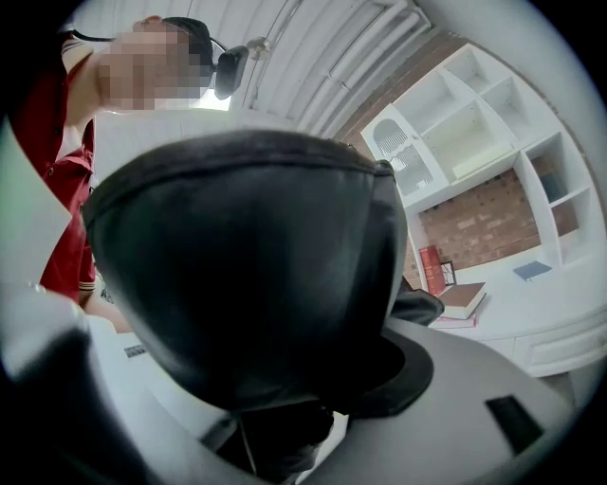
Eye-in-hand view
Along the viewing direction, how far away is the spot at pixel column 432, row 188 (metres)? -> 0.546 m or so.
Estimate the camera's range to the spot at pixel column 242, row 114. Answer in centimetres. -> Roughly 122.4 cm.
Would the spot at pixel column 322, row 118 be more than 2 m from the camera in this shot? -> no
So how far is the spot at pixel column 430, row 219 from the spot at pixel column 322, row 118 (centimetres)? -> Close to 141.3 cm.
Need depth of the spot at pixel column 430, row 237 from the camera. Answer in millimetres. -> Close to 809 mm.
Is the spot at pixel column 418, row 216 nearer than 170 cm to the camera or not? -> yes
